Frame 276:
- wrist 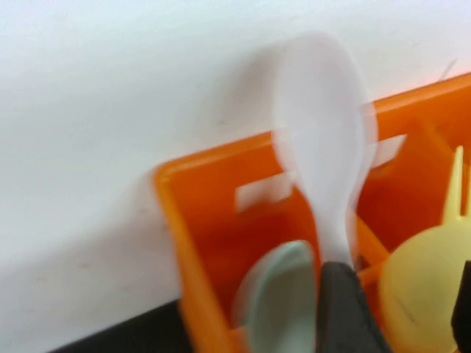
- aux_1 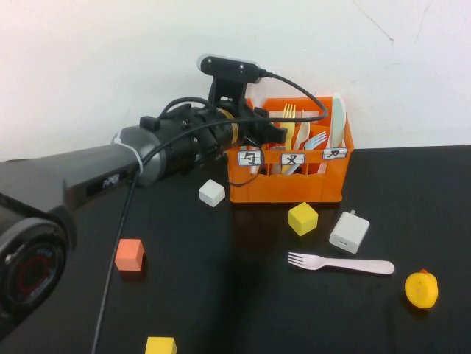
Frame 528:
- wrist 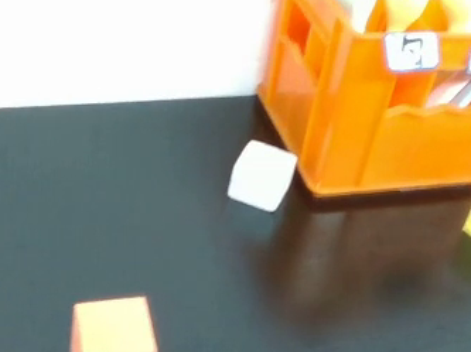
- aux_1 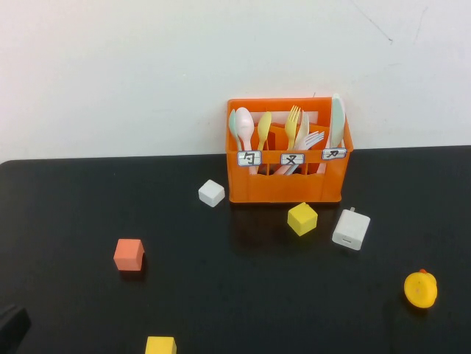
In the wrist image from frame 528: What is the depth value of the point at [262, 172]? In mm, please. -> 578mm.
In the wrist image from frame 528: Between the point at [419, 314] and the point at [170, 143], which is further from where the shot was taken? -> It would be the point at [170, 143].
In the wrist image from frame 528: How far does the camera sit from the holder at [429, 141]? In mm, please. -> Approximately 600mm.
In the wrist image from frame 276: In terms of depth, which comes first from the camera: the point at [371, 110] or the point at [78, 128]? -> It looks like the point at [78, 128] is nearer.
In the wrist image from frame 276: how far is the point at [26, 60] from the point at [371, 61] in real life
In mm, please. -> About 146mm.
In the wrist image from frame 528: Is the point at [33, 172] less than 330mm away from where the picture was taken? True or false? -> False
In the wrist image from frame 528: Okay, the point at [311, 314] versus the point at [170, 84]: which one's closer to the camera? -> The point at [311, 314], by the look of it.
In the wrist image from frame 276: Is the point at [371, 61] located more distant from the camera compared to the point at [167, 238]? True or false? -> False
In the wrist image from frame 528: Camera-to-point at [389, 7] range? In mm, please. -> 612mm from the camera.
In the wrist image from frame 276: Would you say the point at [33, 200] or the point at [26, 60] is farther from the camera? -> The point at [33, 200] is further.
